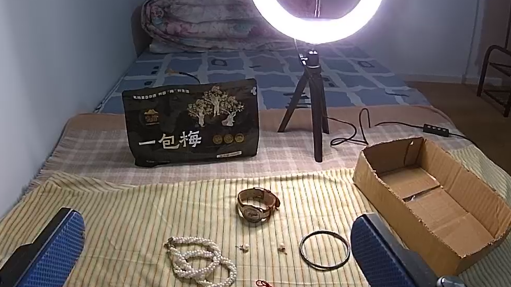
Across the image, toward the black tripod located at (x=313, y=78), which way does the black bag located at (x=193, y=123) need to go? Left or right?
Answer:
right
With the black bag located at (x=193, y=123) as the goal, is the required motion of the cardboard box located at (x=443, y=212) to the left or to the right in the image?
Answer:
left
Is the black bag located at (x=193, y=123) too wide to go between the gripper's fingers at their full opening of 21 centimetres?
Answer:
no
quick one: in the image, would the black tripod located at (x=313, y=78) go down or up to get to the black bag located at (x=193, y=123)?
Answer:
down
